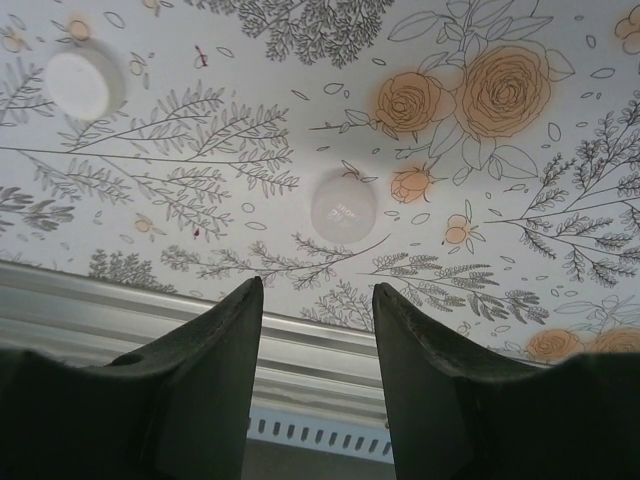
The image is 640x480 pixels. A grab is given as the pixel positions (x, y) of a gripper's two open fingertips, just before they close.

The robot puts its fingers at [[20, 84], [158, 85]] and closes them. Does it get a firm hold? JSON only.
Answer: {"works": true}

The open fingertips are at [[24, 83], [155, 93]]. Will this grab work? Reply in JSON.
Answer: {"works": true}

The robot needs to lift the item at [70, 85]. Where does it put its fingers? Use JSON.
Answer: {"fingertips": [[57, 22], [116, 139]]}

